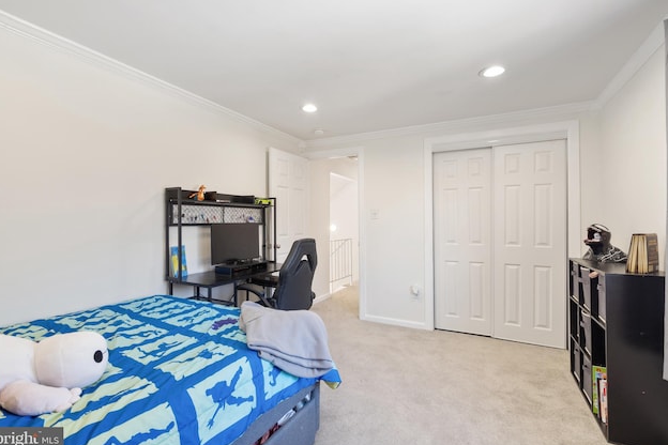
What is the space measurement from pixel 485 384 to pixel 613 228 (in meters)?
1.64

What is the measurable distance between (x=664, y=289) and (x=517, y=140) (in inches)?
78.4

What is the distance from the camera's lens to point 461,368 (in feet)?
8.47

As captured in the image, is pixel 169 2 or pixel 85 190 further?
pixel 85 190

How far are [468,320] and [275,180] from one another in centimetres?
273

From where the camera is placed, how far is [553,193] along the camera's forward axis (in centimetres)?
308

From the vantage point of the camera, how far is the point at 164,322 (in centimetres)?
178

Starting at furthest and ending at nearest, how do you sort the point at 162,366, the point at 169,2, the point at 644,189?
the point at 644,189 > the point at 169,2 > the point at 162,366

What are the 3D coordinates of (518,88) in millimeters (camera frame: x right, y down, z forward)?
(1523, -1108, 2546)

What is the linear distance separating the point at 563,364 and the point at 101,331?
346 centimetres

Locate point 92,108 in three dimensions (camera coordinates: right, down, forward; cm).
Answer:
(-162, -77, 206)

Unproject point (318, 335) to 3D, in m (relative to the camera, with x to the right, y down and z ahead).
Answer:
(-0.08, 0.57, 1.55)

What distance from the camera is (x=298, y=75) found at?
90.5 inches

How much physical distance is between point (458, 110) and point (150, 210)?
2935 millimetres

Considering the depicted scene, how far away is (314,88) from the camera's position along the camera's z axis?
8.26ft

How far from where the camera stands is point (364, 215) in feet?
12.6

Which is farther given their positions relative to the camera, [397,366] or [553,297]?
[553,297]

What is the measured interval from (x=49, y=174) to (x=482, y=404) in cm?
312

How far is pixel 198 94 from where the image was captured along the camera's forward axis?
2656mm

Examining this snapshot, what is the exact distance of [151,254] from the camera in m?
2.42

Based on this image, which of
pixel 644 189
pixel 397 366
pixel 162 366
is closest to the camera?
pixel 162 366

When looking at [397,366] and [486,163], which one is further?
[486,163]

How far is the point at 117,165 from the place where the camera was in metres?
2.19
